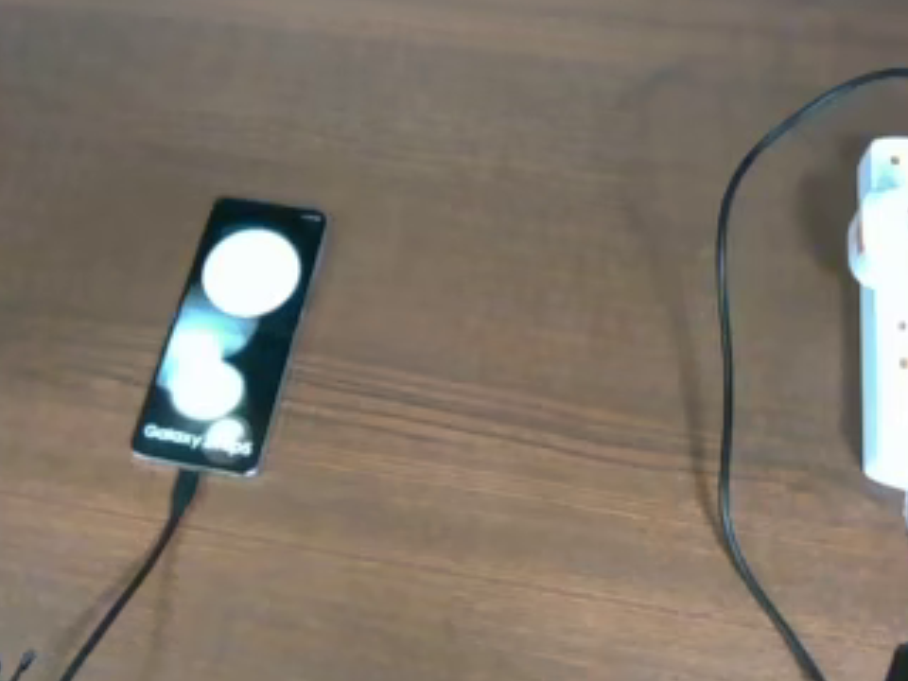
To pick up the phone, how wide is it across? A rough figure will do. Say it as you would aloud.

Seven centimetres

I want to know how far the phone is from the camera. A rough figure will do. Say it as you would aloud.

Fifty-one centimetres

